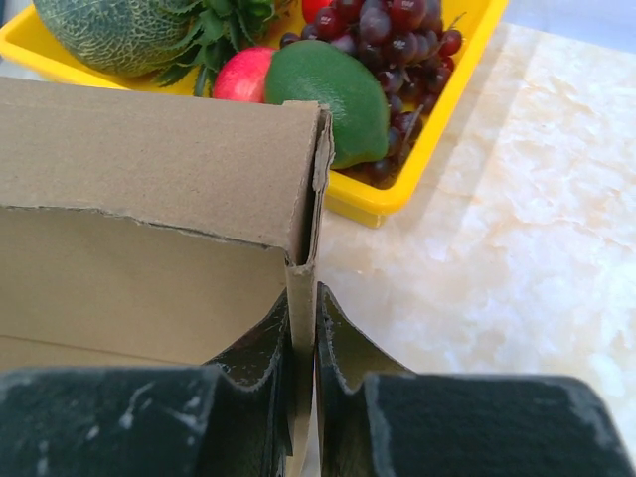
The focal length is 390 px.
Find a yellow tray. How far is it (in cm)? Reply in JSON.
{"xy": [27, 45], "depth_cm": 33.4}
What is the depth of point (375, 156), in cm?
22.9
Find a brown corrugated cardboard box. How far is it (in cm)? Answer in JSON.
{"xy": [160, 214], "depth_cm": 8.0}
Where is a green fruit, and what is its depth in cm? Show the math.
Position in the image: (310, 70)
Edges: (280, 50), (386, 153)
Apparent size = sqrt((386 - 280)^2 + (153 - 50)^2) = 148 px
Actual size: about 8.5 cm
Depth = focal length * actual size / apparent size = 390 * 8.5 / 148 = 22.4 cm
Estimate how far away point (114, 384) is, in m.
0.033
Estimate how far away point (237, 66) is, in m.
0.263
